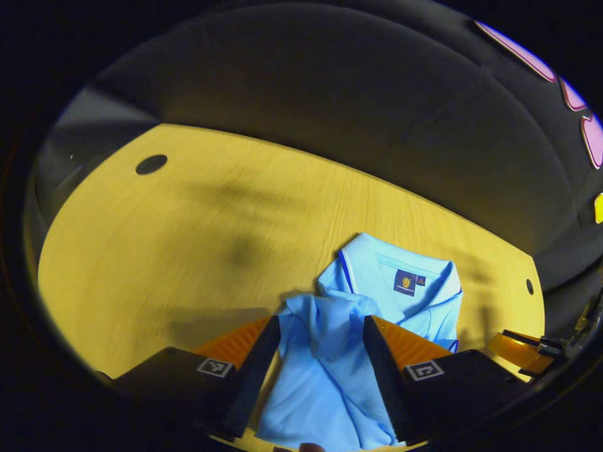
By my estimate, the counter at pixel <175, 250> is 172mm from the camera.
The distance from the camera to the spot at pixel <355, 78> is 154mm.
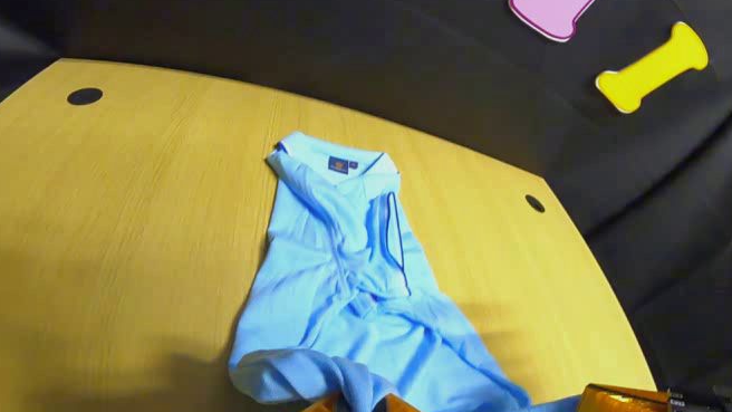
By my estimate, the counter at pixel <77, 279> is 214mm from the camera.
The distance from the camera to the spot at pixel <329, 271> is 302mm.
